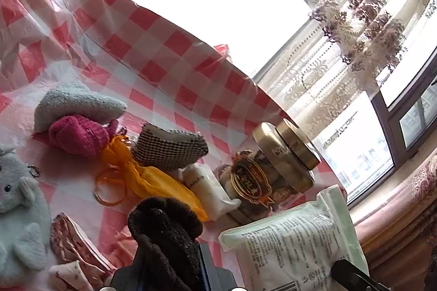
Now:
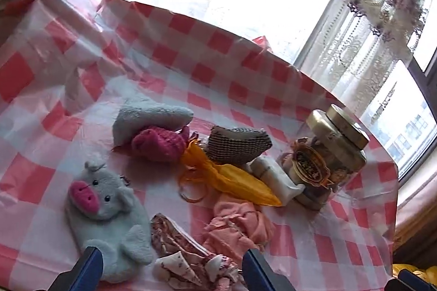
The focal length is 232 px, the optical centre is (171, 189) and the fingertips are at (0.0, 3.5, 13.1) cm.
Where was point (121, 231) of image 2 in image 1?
[18, 228]
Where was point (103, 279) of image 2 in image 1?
out of view
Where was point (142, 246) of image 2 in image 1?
[34, 249]
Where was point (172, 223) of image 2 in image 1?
[74, 227]
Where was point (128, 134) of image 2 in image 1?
[49, 120]
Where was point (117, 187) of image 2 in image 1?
[20, 176]
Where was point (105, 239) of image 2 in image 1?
out of view
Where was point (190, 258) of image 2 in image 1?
[90, 270]
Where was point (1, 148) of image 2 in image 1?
out of view
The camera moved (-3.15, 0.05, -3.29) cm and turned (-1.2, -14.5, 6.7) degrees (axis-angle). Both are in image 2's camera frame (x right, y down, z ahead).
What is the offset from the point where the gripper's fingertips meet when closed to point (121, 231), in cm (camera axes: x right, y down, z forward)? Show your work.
Match in image 1: (18, 228)
Lens distortion: too large to triangulate
Depth ~ 22.0 cm
Right of the camera = (x - centre x) * depth / focal length = (121 - 171) * 22.0 / 232 = -4.7 cm
Down from the camera = (y - centre y) * depth / focal length = (231 - 189) * 22.0 / 232 = 4.0 cm
Offset = (right, down, depth) - fingertips = (-4.7, 4.0, 22.0) - (0.0, 3.5, 13.1) = (-4.7, 0.5, 8.9) cm
Between the fingers? no
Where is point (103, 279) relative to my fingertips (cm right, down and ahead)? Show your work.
Match in image 1: out of view, so can't triangulate
Depth ~ 18.3 cm
Right of the camera ~ -5.8 cm
Down from the camera ~ 7.7 cm
Offset = (right, down, depth) - fingertips = (-5.8, 7.7, 18.3) - (0.0, 3.5, 13.1) = (-5.8, 4.2, 5.2) cm
Between the fingers? no
